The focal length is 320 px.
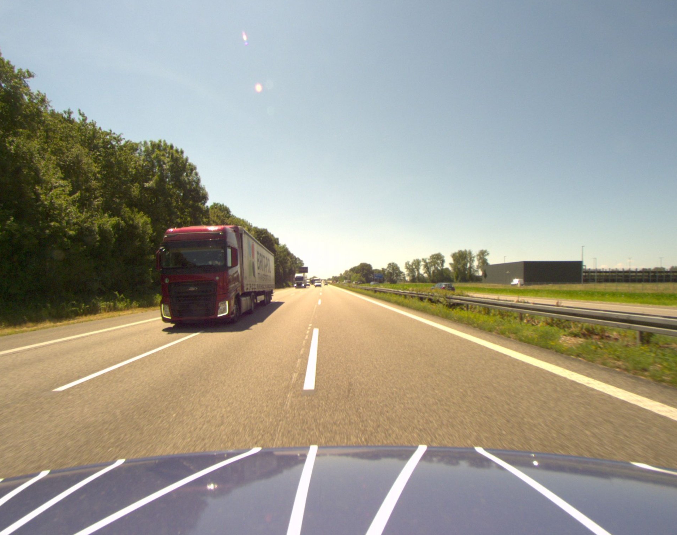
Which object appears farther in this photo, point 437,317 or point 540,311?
point 437,317

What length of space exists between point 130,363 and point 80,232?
1630 centimetres

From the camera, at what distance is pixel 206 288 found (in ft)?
35.8

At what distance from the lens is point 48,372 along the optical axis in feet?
19.1

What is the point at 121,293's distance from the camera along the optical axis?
22775mm

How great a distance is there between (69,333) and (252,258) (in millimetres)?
7972

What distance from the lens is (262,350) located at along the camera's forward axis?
25.4ft

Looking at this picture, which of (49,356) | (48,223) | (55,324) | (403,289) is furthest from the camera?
(403,289)

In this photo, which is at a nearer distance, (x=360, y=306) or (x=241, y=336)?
(x=241, y=336)

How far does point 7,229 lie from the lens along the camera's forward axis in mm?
13079

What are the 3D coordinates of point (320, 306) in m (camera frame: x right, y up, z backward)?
(-1.28, -2.54, -20.45)

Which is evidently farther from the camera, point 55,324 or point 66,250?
point 66,250

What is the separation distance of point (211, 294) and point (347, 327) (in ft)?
16.0

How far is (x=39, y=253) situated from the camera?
16056 mm

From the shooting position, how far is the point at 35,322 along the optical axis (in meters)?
13.3

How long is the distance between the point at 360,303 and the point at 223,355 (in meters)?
15.8

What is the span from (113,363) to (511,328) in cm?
1046

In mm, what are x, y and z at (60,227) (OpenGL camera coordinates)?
(-14492, 2052, -15686)

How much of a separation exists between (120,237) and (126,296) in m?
5.17

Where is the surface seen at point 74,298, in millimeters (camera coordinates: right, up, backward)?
(-15916, -1888, -17946)

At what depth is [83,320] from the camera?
1485 cm

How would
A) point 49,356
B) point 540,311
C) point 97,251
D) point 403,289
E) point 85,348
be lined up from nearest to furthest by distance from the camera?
point 49,356, point 85,348, point 540,311, point 97,251, point 403,289

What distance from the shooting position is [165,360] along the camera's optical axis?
6.81m
